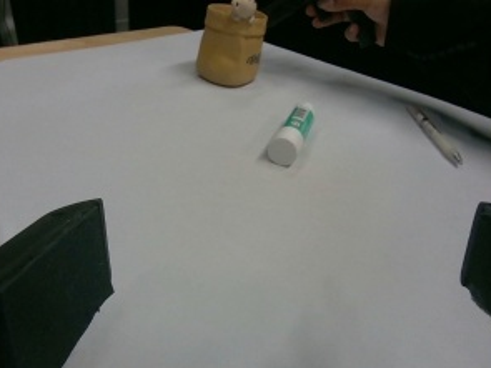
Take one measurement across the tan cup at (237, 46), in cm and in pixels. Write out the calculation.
Physical span ≈ 6.8 cm
Endpoints: (202, 40), (259, 51)
Apparent span = sqrt((259 - 202)^2 + (51 - 40)^2) = 58 px
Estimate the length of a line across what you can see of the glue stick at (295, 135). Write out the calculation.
Physical span ≈ 2.3 cm
Endpoints: (282, 127), (304, 141)
Apparent span = sqrt((304 - 282)^2 + (141 - 127)^2) = 26 px
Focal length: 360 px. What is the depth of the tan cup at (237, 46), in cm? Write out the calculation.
Distance = focal length * physical span / apparent span = 360 * 6.8 / 58 = 42.2 cm
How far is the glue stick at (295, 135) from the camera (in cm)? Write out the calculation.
Distance = focal length * physical span / apparent span = 360 * 2.3 / 26 = 31.8 cm
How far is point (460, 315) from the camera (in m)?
0.209
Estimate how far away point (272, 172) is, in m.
0.299
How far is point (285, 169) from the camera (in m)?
0.307
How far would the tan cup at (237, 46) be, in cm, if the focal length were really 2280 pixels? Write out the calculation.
Distance = focal length * physical span / apparent span = 2280 * 6.8 / 58 = 267.3 cm
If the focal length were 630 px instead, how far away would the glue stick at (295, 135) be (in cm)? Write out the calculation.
Distance = focal length * physical span / apparent span = 630 * 2.3 / 26 = 55.7 cm
